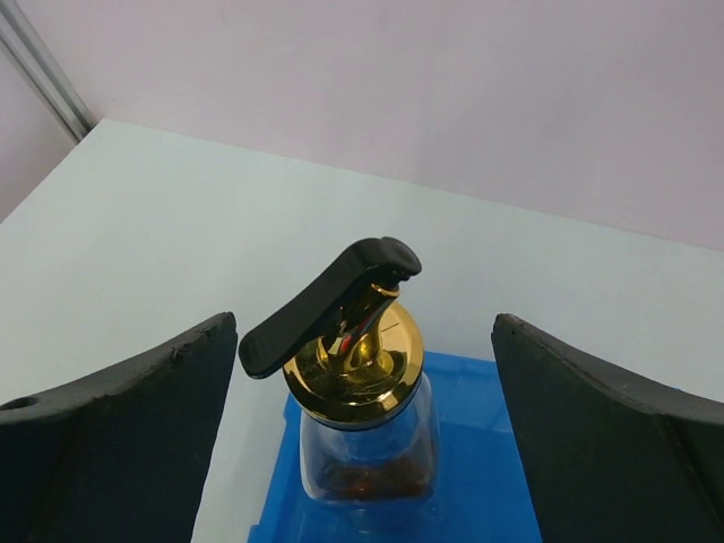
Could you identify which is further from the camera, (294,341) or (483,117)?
(483,117)

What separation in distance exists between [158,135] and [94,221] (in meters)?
0.143

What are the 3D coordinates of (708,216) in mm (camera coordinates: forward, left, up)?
(395, -309, 52)

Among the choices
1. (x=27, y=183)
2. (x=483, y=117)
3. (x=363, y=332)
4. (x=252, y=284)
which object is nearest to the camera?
(x=363, y=332)

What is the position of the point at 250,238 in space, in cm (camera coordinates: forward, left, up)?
(45.6, 12.0, 3.8)

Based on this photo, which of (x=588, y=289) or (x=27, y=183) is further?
(x=27, y=183)

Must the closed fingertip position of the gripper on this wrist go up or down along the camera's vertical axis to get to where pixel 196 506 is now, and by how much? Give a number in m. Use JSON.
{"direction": "down", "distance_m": 0.045}

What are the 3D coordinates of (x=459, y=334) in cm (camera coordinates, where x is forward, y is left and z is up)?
(38.9, -8.1, -5.2)

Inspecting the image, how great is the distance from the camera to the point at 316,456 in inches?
5.88

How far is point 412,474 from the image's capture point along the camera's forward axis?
156mm

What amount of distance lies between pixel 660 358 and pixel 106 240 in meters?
0.542

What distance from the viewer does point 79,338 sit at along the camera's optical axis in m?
0.402

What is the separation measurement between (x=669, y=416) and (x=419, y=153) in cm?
41.0

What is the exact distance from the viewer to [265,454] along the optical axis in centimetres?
34.1

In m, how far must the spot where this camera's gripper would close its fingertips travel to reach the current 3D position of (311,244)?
0.306

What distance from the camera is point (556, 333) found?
384mm

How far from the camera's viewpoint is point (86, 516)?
73 mm

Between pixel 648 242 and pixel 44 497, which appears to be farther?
pixel 648 242

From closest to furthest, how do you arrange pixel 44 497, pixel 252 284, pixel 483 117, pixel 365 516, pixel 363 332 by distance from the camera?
pixel 44 497, pixel 363 332, pixel 365 516, pixel 483 117, pixel 252 284

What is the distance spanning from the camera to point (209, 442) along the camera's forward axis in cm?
12.6

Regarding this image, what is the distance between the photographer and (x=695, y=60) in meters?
0.301

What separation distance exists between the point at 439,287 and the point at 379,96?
0.187 m

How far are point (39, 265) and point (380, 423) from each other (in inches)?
19.25

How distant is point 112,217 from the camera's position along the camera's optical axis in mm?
482

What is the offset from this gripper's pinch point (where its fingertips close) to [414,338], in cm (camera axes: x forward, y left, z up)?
(-4.0, -1.3, 0.1)

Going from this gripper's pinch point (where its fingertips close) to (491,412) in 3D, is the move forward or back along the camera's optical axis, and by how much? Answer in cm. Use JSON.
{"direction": "forward", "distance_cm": 16.0}

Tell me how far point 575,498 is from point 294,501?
25.6cm
